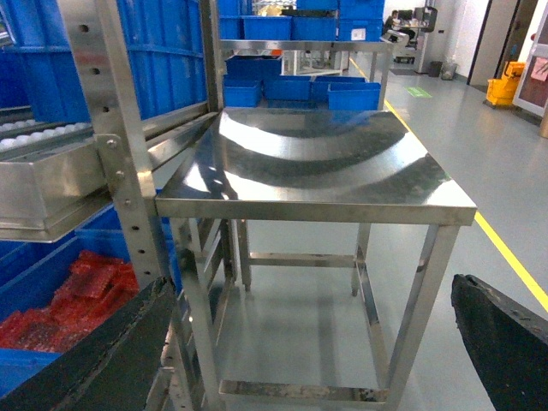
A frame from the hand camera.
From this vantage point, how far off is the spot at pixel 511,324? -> about 3 inches
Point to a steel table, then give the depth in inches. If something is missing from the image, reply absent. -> 342,183, 25 inches
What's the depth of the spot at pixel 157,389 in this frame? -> about 30 inches
